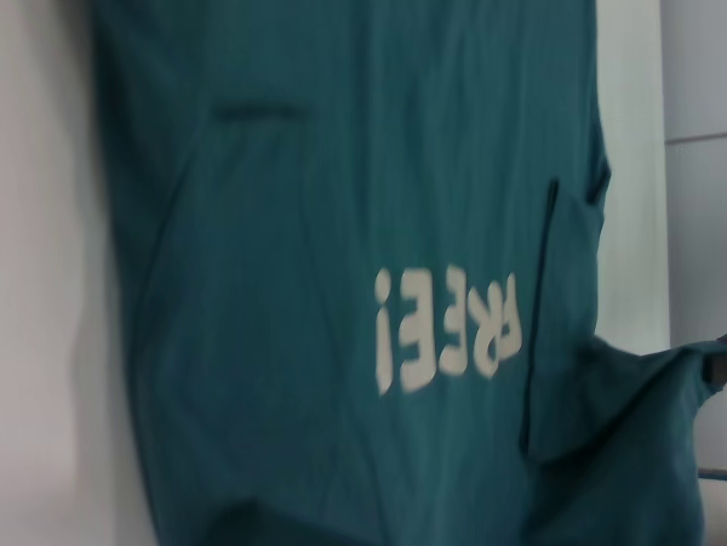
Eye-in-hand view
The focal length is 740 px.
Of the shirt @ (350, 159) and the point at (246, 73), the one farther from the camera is the shirt @ (350, 159).
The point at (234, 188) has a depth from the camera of 237 mm.
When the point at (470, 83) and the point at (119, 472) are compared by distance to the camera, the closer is the point at (119, 472).
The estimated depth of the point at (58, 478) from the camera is 195 mm.
